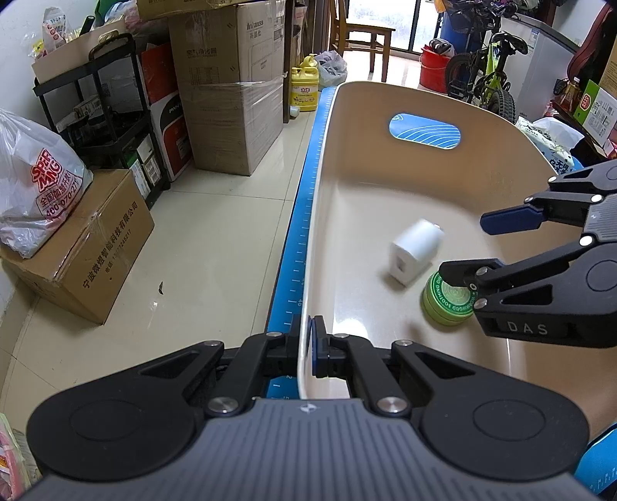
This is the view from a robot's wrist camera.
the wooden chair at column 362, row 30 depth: 139.3 cm
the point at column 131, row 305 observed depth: 68.1 cm
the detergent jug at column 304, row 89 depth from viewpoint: 126.0 cm
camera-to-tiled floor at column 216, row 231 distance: 86.3 cm
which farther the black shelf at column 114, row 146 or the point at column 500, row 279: The black shelf at column 114, row 146
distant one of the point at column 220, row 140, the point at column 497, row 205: The point at column 220, row 140
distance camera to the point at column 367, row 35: 179.5 cm
